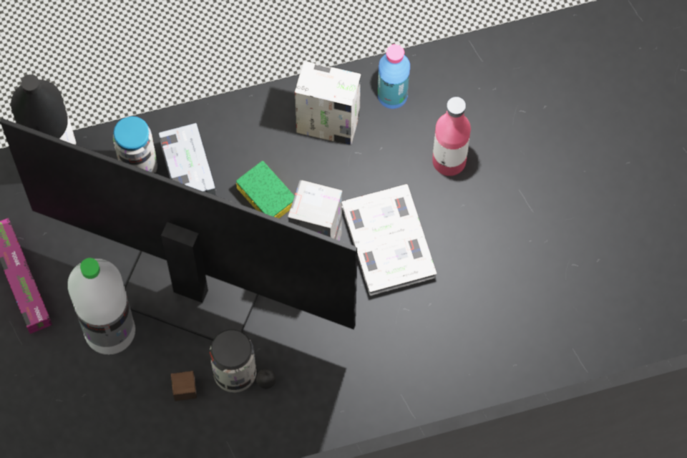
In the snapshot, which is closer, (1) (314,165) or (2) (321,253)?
(2) (321,253)

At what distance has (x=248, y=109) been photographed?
144.40 inches

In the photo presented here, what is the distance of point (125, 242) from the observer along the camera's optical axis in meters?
3.469

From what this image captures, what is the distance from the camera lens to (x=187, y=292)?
3.496 meters

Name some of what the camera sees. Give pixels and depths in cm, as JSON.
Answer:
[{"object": "bottle", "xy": [451, 139], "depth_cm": 348.5}]

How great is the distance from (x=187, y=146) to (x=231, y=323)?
1.055 ft

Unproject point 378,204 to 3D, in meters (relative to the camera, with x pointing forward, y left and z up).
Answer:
(3.577, -0.061, 0.043)

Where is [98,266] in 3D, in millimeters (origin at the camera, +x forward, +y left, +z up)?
(3223, 388, -60)

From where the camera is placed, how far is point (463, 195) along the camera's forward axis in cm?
360.8

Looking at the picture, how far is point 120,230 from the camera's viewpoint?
3420 mm

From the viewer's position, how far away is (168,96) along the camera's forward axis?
183.75 inches

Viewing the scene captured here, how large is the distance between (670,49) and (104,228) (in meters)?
1.088

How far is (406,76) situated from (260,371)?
581 millimetres

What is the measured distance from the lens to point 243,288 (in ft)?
11.311

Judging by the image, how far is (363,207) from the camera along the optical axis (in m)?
3.574

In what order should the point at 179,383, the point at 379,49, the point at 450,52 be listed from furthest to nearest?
1. the point at 379,49
2. the point at 450,52
3. the point at 179,383

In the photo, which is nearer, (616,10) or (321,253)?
(321,253)

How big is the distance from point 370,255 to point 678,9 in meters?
0.755
